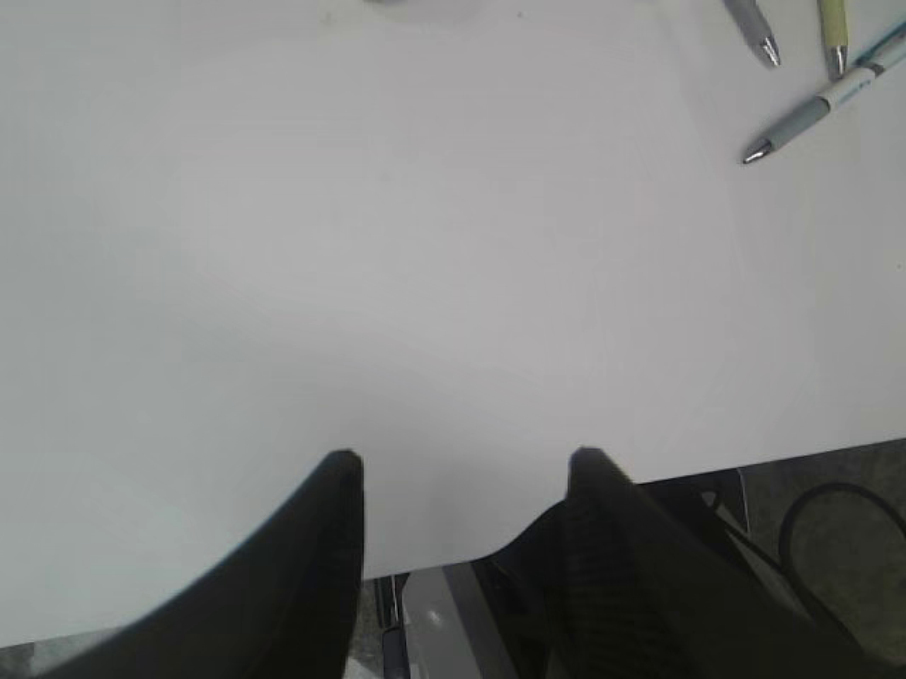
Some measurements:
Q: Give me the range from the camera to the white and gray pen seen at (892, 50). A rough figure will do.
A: 385 millimetres.
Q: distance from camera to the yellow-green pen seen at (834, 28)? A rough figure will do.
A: 383 millimetres.
